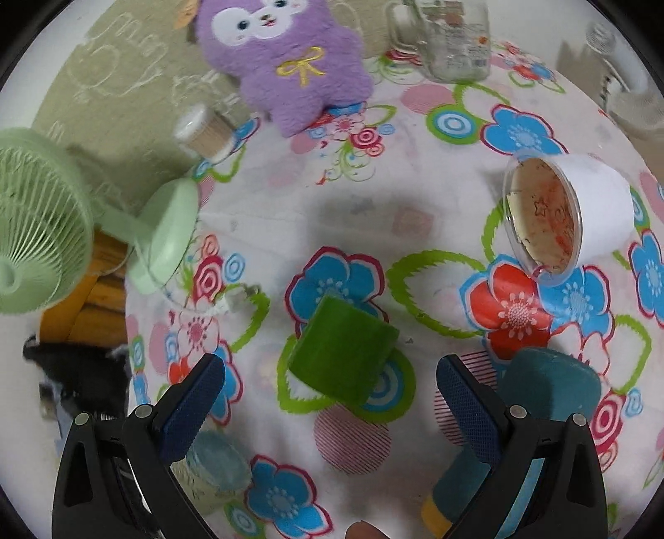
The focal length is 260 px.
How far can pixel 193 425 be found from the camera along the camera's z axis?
0.074m

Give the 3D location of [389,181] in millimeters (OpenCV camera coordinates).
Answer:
(46, -79, 184)

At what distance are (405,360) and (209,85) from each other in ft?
1.194

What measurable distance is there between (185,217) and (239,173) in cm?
8.4

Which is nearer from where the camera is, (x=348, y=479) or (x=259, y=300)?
(x=348, y=479)

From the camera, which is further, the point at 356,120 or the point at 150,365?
the point at 150,365

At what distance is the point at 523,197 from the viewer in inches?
4.86

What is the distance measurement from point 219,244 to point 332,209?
124mm

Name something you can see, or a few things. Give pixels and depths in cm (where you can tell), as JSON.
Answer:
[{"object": "purple plush toy", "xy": [290, 62]}, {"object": "flowered tablecloth", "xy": [344, 207], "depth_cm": 19.4}, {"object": "tipped white tub", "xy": [581, 211]}, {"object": "green cup", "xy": [344, 353], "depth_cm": 12.7}, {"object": "small brown-and-white pot", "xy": [203, 132], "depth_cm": 24.1}, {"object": "glass jar", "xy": [452, 37]}]

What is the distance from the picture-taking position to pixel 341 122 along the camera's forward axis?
22.0 cm

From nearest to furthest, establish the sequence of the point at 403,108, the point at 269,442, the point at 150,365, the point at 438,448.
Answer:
the point at 438,448 → the point at 269,442 → the point at 403,108 → the point at 150,365

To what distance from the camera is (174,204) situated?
10.61 inches

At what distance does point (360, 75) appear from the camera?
0.627 ft

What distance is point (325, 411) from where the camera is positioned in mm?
160

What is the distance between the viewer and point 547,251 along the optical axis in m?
0.121

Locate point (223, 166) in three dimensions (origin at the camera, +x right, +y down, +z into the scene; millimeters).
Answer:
(-137, -150, 281)

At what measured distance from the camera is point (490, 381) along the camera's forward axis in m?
0.124

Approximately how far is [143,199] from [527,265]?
1.626ft
